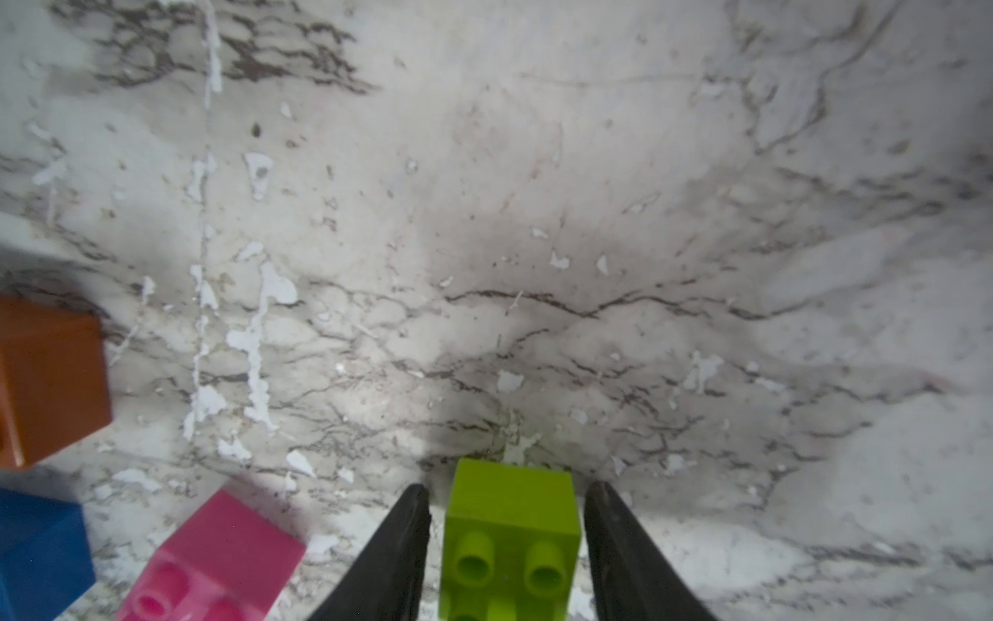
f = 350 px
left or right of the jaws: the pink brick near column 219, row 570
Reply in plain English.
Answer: With the gripper as reference, the pink brick near column 219, row 570 sits to the left.
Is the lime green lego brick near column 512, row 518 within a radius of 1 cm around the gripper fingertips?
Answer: no
